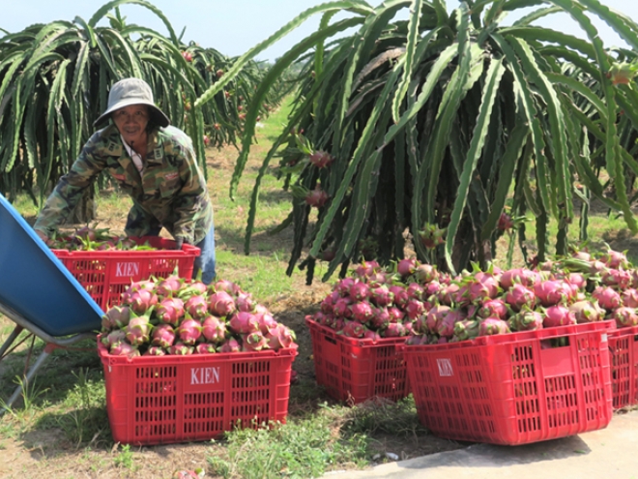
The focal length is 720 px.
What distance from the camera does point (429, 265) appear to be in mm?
3473

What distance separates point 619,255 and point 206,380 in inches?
78.8

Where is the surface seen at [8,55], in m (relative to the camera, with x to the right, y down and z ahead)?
(-2.64, -1.56, 6.10)

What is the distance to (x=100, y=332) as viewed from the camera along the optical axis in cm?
325

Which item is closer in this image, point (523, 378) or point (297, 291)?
point (523, 378)

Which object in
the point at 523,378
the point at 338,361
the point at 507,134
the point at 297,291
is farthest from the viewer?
the point at 297,291

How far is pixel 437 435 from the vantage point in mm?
2945

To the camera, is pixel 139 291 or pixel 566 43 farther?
pixel 566 43

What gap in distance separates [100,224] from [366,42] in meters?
4.60

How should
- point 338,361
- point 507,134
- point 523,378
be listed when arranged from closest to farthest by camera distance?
point 523,378, point 338,361, point 507,134

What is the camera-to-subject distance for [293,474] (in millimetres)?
2548

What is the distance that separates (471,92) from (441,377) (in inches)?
67.5

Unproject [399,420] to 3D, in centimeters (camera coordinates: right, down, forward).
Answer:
(34, 76, 302)

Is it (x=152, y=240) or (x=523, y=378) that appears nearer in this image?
(x=523, y=378)

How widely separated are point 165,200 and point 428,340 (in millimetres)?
1595

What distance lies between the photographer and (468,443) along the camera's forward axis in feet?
9.50

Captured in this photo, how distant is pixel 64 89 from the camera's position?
5.92 m

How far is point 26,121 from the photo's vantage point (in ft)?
19.5

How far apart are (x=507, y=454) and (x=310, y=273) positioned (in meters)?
1.94

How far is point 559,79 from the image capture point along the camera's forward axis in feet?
11.9

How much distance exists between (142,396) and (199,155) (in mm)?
3354

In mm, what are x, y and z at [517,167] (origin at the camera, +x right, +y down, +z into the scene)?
(1067, -384, 3887)

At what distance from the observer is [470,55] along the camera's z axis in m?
3.49
